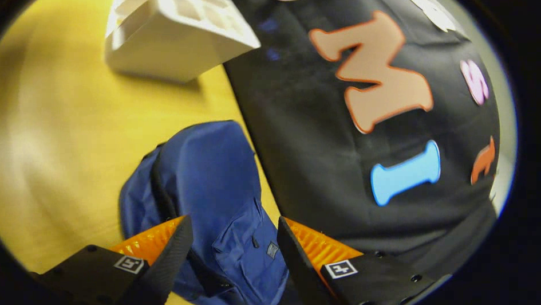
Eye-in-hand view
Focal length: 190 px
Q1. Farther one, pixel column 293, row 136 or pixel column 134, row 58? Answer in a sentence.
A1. Of pixel column 293, row 136 and pixel column 134, row 58, the more remote from the camera is pixel column 293, row 136.

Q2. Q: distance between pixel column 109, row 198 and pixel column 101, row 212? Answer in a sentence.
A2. Going straight from pixel column 109, row 198 to pixel column 101, row 212 covers 30 mm.

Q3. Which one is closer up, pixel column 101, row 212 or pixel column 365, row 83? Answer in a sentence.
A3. When pixel column 101, row 212 and pixel column 365, row 83 are compared by distance to the camera, the closer is pixel column 101, row 212.

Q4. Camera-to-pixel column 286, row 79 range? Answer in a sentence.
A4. In this image, the depth of pixel column 286, row 79 is roughly 559 mm.

